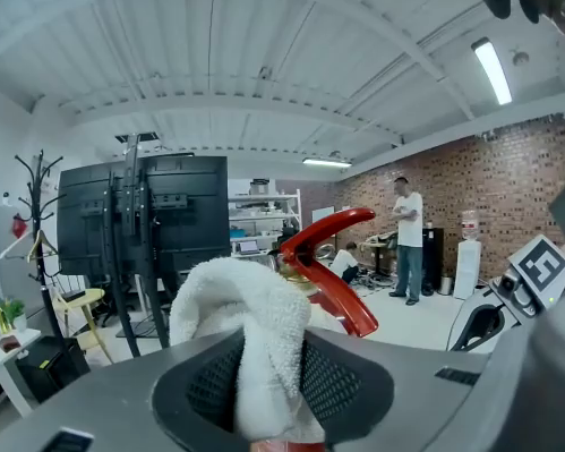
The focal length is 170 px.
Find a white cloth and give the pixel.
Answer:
(254, 333)

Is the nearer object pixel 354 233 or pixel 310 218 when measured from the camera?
pixel 354 233

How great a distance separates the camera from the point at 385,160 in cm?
347.1

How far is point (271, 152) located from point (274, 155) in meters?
0.109

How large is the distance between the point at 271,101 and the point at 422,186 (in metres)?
3.026

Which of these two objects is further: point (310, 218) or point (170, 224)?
point (310, 218)

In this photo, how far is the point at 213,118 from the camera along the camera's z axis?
2282mm

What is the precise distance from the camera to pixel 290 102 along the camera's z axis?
7.078 feet

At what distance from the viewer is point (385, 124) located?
2.666 m

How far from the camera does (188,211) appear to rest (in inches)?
36.07

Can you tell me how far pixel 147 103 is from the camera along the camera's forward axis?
4.958 ft

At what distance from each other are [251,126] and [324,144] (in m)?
1.654

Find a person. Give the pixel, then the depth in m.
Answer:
(408, 238), 2.055 m

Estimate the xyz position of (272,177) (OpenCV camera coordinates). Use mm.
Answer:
(-245, -1214, 4179)

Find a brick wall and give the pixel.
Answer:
[502,197]

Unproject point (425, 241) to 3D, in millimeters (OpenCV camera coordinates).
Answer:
(2397, 231, 2436)

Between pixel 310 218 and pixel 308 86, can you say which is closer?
pixel 308 86

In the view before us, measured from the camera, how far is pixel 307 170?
175.89 inches

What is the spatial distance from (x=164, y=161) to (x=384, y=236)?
3845 millimetres

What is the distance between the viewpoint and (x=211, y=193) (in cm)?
97.7
